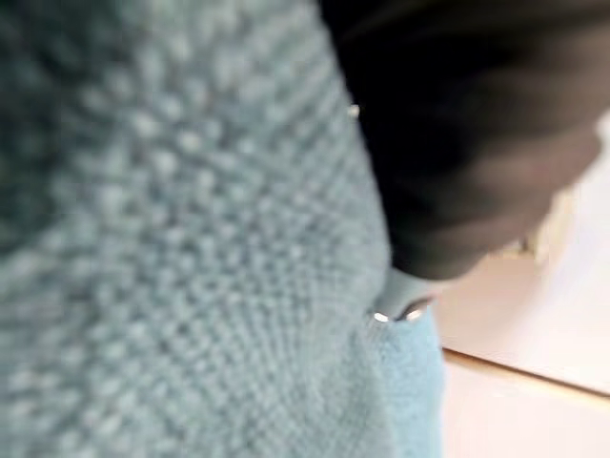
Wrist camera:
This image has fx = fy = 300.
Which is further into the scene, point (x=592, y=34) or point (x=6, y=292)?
point (x=592, y=34)

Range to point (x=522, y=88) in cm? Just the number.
5.6

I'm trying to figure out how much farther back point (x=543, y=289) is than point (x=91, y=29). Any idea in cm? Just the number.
68.9

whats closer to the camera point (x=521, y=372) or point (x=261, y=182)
point (x=261, y=182)

